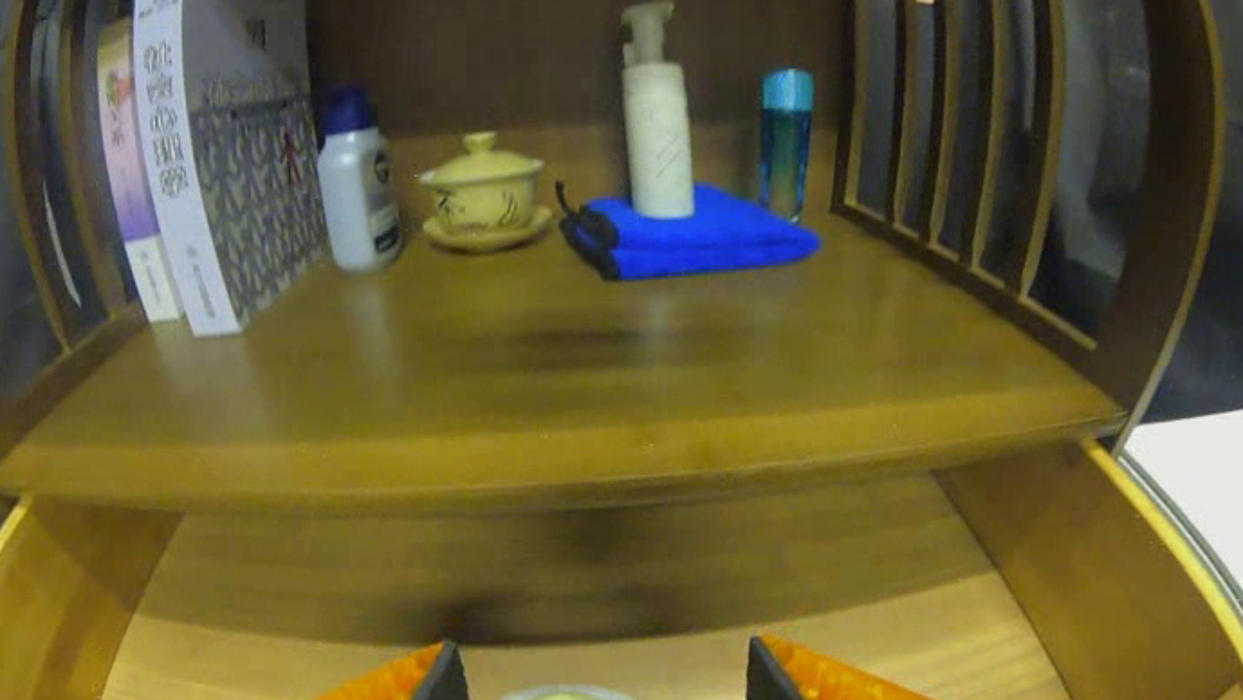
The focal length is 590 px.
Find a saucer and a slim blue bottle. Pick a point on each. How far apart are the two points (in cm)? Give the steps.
Saucer: at (497, 239), depth ≈ 35.2 cm
Slim blue bottle: at (785, 125), depth ≈ 34.1 cm
Offset in the image plane ≈ 21.2 cm
Depth offset = 35.2 - 34.1 = 1.1 cm
Total distance = √(offset in the image plane² + depth offset²) = √(21.2² + 1.1²) = 21.2 cm
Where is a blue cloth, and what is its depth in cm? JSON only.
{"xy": [641, 248], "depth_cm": 31.9}
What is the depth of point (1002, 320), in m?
0.273
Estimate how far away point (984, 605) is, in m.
0.247
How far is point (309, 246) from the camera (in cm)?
35.9
